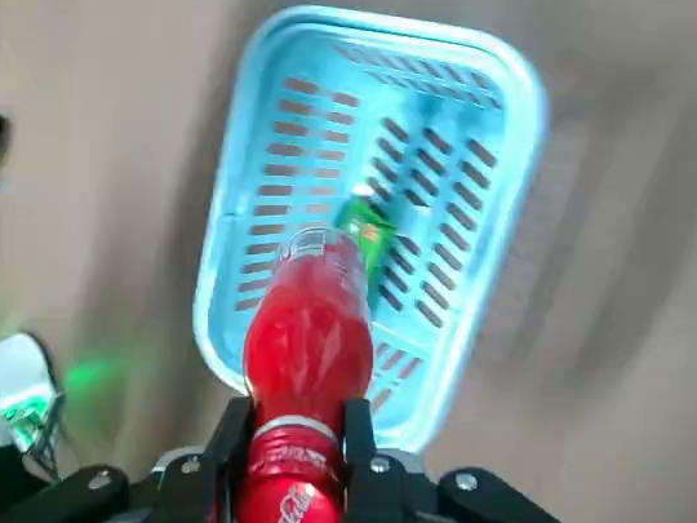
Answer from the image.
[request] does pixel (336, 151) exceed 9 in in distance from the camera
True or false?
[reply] true
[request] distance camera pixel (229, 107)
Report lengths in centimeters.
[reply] roughly 62.5 cm
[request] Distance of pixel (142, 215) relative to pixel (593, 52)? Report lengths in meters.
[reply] roughly 0.604 m
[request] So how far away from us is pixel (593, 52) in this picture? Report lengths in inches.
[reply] roughly 17.2 in
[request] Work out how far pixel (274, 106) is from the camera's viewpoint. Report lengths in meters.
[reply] roughly 0.414 m
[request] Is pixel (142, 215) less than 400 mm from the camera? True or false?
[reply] false
